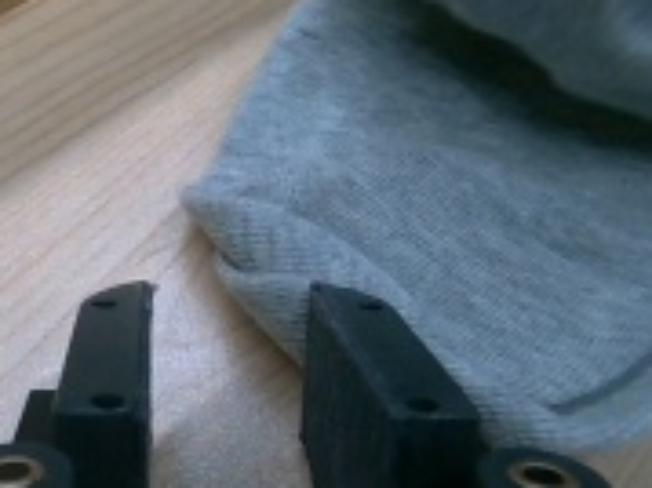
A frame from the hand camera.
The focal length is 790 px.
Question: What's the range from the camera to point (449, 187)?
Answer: That's 12.4 centimetres.

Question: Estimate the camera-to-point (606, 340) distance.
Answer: Its depth is about 10.7 centimetres.

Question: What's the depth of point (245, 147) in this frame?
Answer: Around 13.1 centimetres.

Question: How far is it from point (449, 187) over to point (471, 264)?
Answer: About 1.5 centimetres, straight-line.

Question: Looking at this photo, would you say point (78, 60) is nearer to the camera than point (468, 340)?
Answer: No

